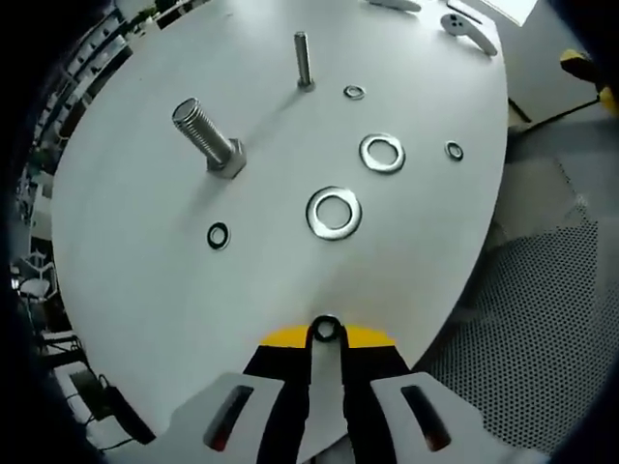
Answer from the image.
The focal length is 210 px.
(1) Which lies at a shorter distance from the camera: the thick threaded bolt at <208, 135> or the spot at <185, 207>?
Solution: The thick threaded bolt at <208, 135>
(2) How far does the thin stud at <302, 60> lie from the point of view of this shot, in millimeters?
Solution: About 117 millimetres
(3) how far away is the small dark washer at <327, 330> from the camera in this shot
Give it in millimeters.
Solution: About 125 millimetres
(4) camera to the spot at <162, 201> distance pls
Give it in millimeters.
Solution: About 140 millimetres
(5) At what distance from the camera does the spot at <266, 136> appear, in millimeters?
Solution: About 145 millimetres
